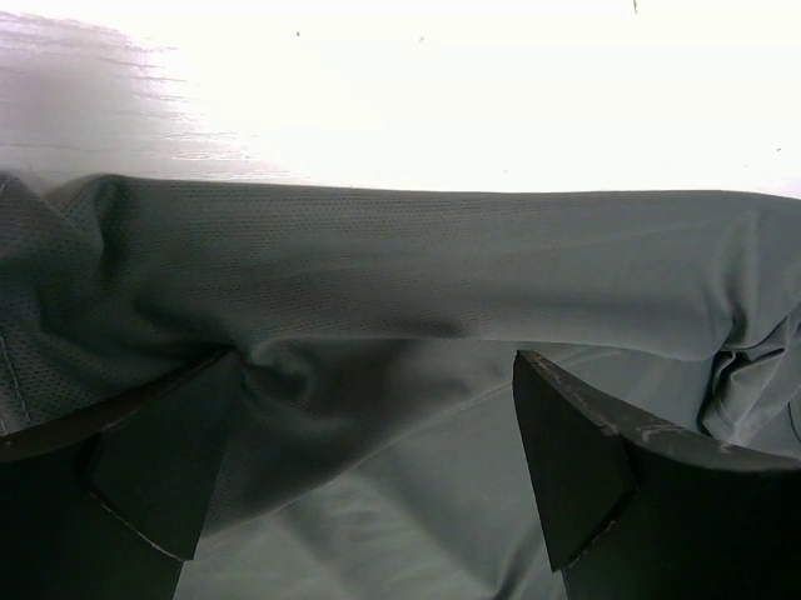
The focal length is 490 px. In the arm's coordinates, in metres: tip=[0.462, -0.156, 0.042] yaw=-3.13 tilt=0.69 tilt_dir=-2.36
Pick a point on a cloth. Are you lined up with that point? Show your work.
Cloth: pixel (377, 311)
Where the gripper would land if lowered straight down: (343, 332)
Error right in the picture ≈ 0.013 m
Error up in the picture ≈ 0.005 m
Picture right, in the arm's axes = (cos(yaw), sin(yaw)) = (cos(-3.13), sin(-3.13)) = (-1.000, -0.012)
Picture up, in the arm's axes = (-sin(yaw), cos(yaw)) = (0.012, -1.000)
Move = error right × picture right + error up × picture up = 0.013 × (-1.000, -0.012) + 0.005 × (0.012, -1.000) = (-0.013, -0.005) m
Target = tip + move = (0.462, -0.156) + (-0.013, -0.005) = (0.449, -0.161) m
Length of the move = √((-0.013)² + (-0.005)²) = 0.014 m
Lined up (within 0.02 m)? 0.014 < 0.02, so yes
